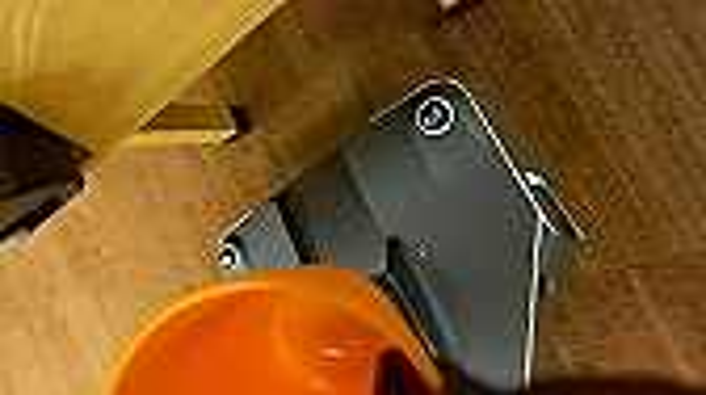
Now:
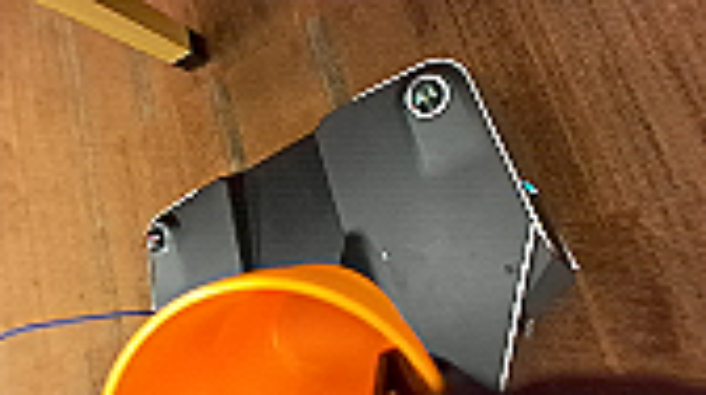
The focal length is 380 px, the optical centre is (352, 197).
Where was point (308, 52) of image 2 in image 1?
[349, 111]
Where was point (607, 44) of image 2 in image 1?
[657, 89]
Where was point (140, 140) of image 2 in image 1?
[204, 205]
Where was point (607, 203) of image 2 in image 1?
[671, 242]
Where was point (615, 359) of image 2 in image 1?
[691, 374]
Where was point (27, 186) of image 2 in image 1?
[108, 250]
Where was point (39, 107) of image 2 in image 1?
[98, 178]
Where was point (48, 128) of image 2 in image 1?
[112, 197]
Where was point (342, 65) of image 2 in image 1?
hidden
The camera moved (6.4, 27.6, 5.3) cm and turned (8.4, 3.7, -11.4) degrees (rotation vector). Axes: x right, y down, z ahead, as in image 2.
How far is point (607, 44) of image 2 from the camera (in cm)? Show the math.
Same point in image 1: (657, 89)
Lens distortion: small
With the camera's turn undone = (657, 89) rotated by (-8.4, -3.7, 11.4) degrees = (622, 206)
Disparity in y = 206 − 44 = 162 px
Pixels from centre = 206 − 197 = 9 px
Depth = (focal length × move down − pixels from centre × move ahead) ÷ disparity = (380 × 27.6 − 9 × 5.3) ÷ 162 = (10488 − 47.7) ÷ 162 = 10440.3 ÷ 162 = 64.4 cm
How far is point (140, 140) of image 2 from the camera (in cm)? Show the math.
Same point in image 1: (204, 205)
Lens distortion: small
With the camera's turn undone = (204, 205) rotated by (-8.4, -3.7, 11.4) degrees = (169, 229)
Disparity in y = 229 − 140 = 89 px
Pixels from centre = 229 − 197 = 32 px
Depth = (focal length × move down − pixels from centre × move ahead) ÷ disparity = (380 × 27.6 − 32 × 5.3) ÷ 89 = (10488 − 169.6) ÷ 89 = 10318.4 ÷ 89 = 115.9 cm
